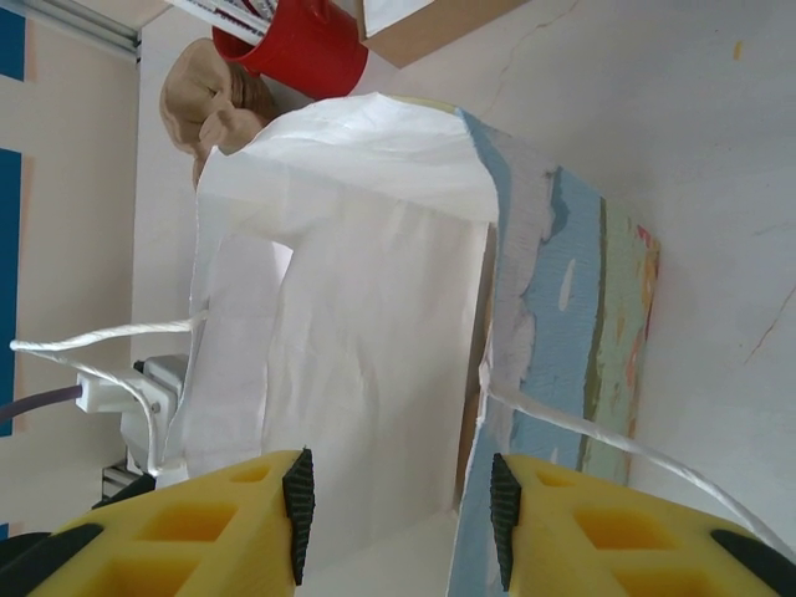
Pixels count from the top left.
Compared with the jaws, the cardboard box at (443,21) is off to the right.
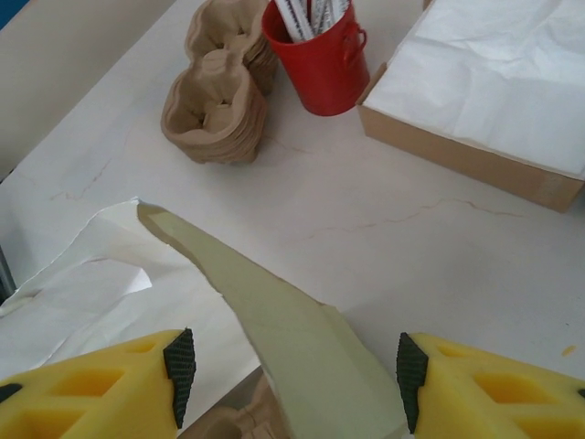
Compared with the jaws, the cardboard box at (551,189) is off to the right.
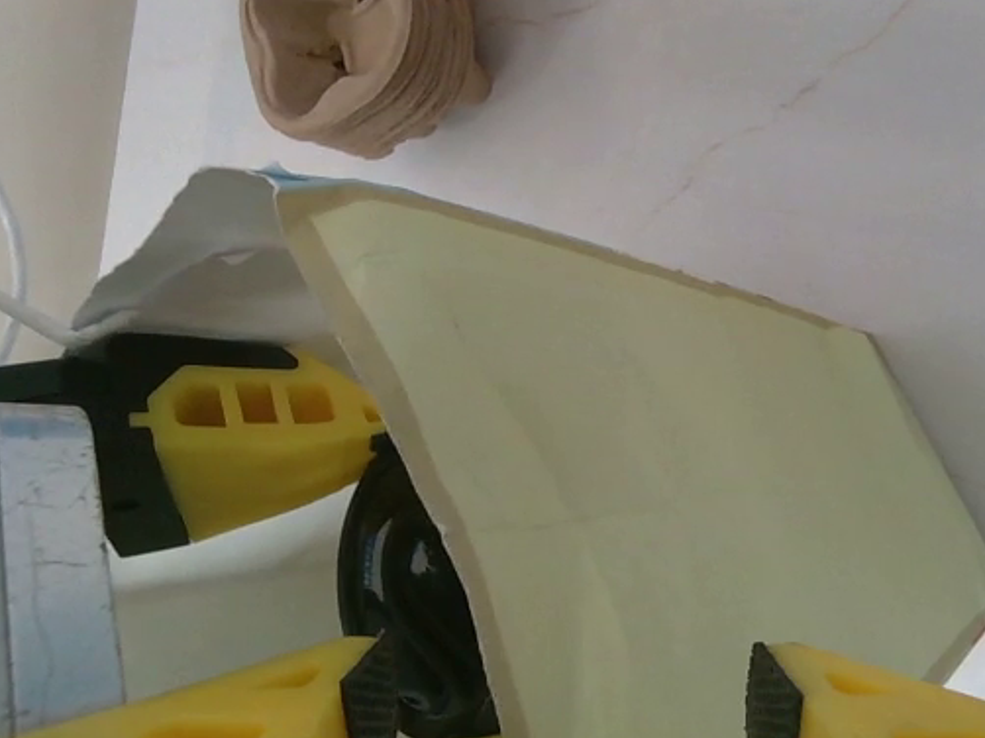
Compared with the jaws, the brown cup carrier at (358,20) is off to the left.
